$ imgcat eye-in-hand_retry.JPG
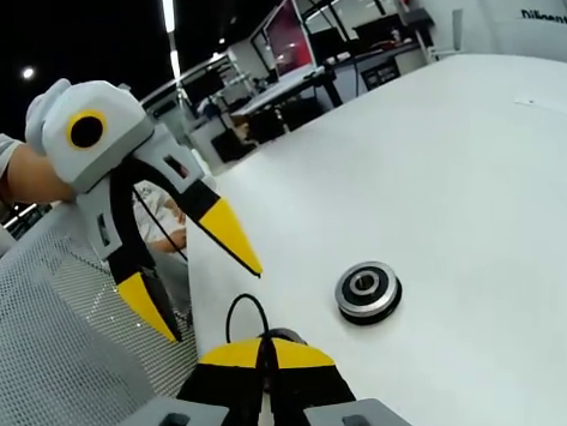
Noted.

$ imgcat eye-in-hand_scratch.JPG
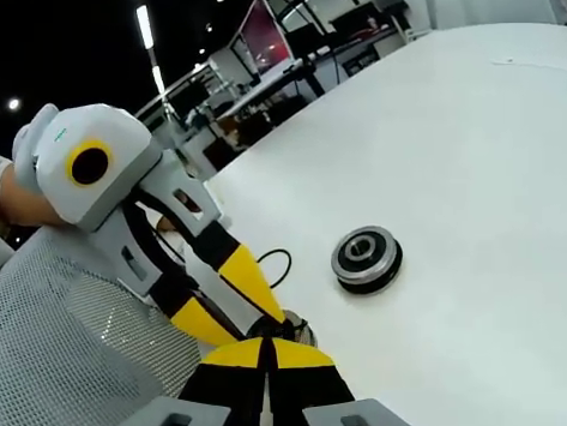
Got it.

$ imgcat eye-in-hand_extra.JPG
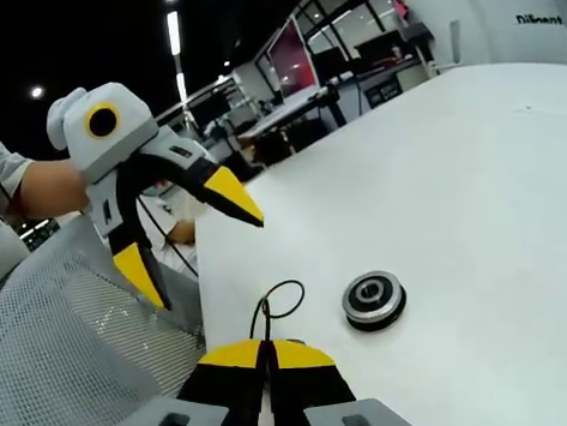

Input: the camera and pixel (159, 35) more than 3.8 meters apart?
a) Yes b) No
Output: b
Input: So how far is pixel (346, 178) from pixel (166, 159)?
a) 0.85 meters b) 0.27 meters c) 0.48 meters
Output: b
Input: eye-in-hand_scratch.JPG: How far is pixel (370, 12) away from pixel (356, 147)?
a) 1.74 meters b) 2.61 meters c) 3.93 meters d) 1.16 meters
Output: b
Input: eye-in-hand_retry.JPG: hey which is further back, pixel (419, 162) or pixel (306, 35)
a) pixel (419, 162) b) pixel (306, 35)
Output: b
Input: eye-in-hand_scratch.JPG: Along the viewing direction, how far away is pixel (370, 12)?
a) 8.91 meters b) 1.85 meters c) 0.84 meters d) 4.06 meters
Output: b
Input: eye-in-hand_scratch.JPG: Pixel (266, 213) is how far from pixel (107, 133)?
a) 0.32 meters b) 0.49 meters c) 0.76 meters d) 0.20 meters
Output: d
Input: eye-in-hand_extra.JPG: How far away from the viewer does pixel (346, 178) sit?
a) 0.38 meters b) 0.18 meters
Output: a
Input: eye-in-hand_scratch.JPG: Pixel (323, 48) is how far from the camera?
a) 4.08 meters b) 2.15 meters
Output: b
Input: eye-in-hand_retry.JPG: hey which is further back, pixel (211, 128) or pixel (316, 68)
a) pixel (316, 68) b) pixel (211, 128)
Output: b
